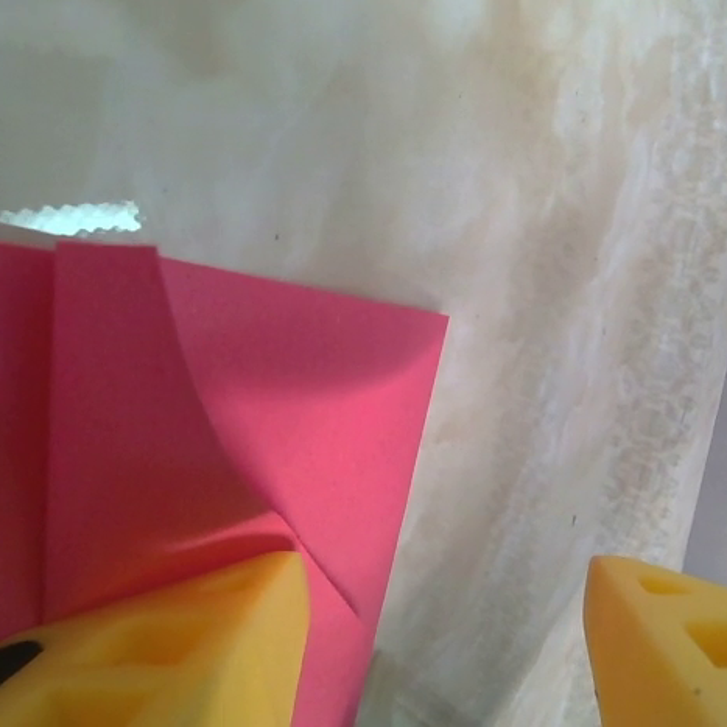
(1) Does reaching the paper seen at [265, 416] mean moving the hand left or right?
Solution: left
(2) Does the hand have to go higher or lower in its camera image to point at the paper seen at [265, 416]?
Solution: up
